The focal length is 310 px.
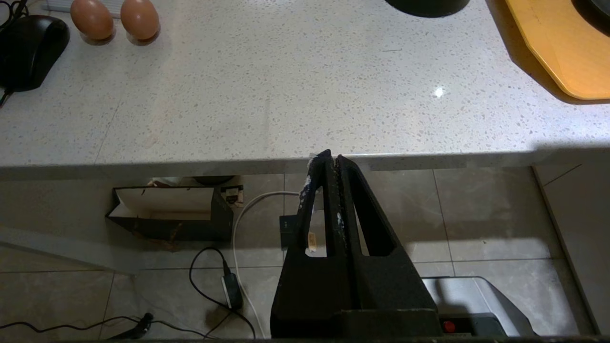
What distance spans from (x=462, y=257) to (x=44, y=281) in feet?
5.08

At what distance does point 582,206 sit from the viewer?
98.2 centimetres

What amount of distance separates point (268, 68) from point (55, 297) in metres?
1.26

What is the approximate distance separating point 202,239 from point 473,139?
1.01 m

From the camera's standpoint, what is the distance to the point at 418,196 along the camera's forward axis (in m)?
1.24

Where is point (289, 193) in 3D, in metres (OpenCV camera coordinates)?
(-0.061, 0.081, 1.260)

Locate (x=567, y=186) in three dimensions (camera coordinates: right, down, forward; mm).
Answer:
(886, 45, 1041)

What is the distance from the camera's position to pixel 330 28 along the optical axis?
425 mm

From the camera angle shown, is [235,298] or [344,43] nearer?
[344,43]

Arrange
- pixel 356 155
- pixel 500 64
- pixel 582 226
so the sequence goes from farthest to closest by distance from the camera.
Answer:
pixel 582 226 → pixel 500 64 → pixel 356 155

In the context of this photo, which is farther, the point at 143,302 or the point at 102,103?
the point at 143,302

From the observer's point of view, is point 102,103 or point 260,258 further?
point 260,258

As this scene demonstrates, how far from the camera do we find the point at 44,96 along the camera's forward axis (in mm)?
383

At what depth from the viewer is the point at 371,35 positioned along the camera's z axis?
41.9 cm

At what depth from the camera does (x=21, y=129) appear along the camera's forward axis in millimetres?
365

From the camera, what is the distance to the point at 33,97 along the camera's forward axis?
38.3 cm

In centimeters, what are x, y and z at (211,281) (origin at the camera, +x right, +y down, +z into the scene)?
(-33.7, 39.1, 112.0)

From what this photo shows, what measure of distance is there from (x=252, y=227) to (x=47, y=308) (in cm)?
77.4

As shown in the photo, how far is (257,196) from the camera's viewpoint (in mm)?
1254

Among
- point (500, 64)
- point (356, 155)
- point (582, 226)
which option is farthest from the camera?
point (582, 226)

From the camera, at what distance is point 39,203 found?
75.3cm

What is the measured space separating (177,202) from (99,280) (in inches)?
19.00

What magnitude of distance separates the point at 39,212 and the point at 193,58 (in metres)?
0.66
